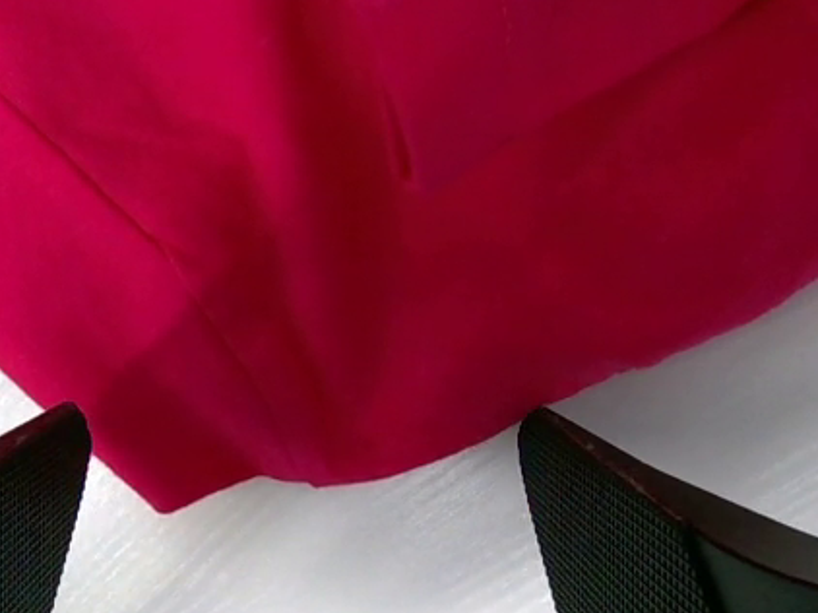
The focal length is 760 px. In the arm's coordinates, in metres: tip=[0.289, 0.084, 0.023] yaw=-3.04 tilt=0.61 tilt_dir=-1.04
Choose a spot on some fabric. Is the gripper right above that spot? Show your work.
Fabric: pixel (316, 171)
Where the gripper would land: (308, 413)
Offset right in the picture: about 0.001 m
Offset up in the picture: about 0.048 m
Picture right, in the arm's axes = (cos(yaw), sin(yaw)) = (cos(-3.04), sin(-3.04)) = (-0.995, -0.101)
Picture up, in the arm's axes = (-sin(yaw), cos(yaw)) = (0.101, -0.995)
Move = offset right * picture right + offset up * picture up = 0.001 * (-0.995, -0.101) + 0.048 * (0.101, -0.995) = (0.004, -0.048) m
Goal = tip + move = (0.289, 0.084) + (0.004, -0.048) = (0.293, 0.036) m
Distance to move = sqrt(0.004^2 + (-0.048)^2) = 0.048 m
Lined up (within 0.02 m)? 0.048 >= 0.02, so no
